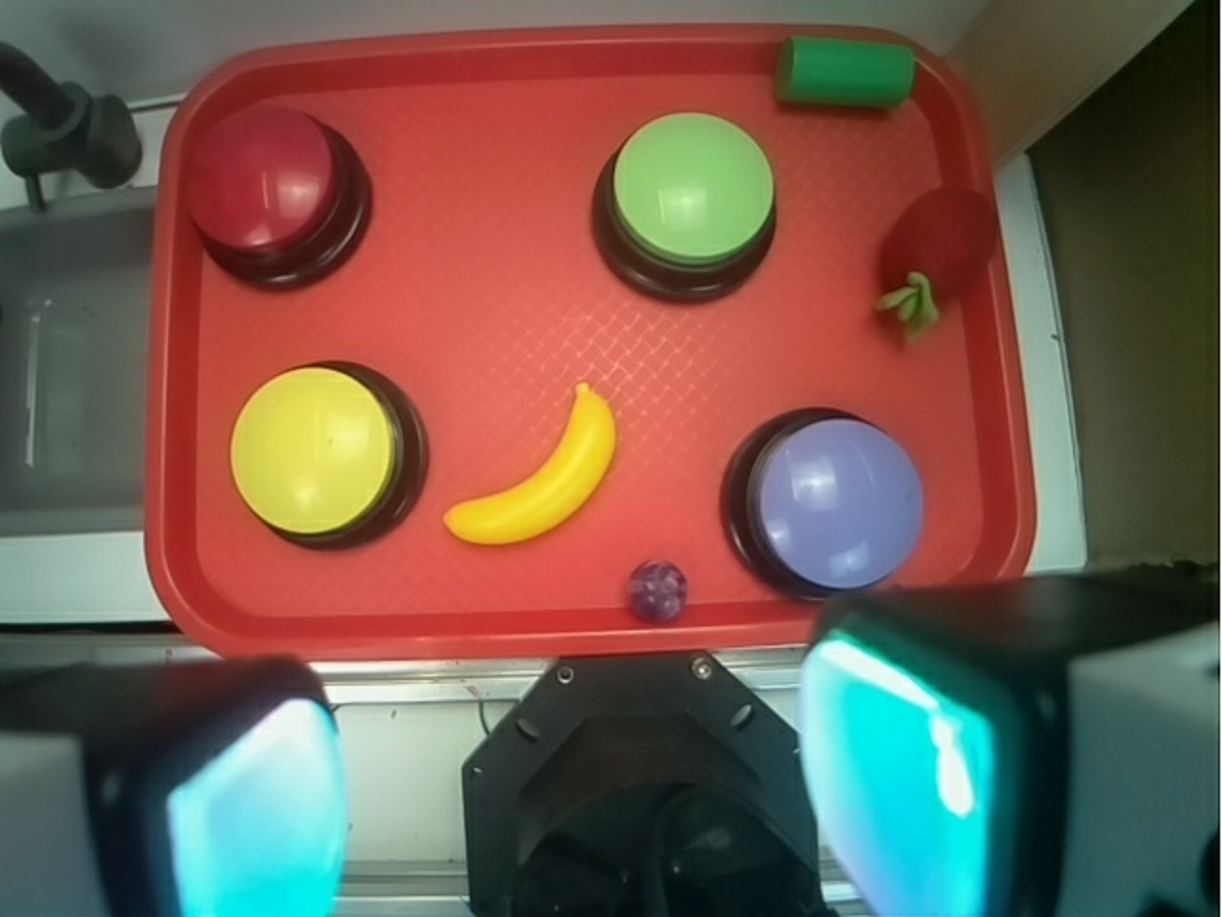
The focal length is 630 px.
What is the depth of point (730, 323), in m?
0.301
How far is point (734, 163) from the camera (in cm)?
27.0
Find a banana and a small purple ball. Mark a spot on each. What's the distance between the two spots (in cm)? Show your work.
Banana: pixel (539, 484), depth ~ 27.9 cm
Small purple ball: pixel (659, 587), depth ~ 27.5 cm
Difference across the image ~ 6.9 cm
Depth difference = 27.9 - 27.5 = 0.4 cm
Distance = sqrt(difference across the image**2 + depth difference**2) = sqrt(6.9**2 + 0.4**2) = 6.9 cm
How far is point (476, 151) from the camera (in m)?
0.307
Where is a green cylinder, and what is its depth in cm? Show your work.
Location: (842, 73)
Edge pixels: (844, 105), (848, 40)
Size in the image = sqrt((848 - 844)**2 + (105 - 40)**2) = 65 px
Real size ~ 2.9 cm
Depth = focal length * real size / size in the image = 630 * 2.9 / 65 = 28.1 cm
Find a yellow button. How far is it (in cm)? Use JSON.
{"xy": [314, 453], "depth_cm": 25.8}
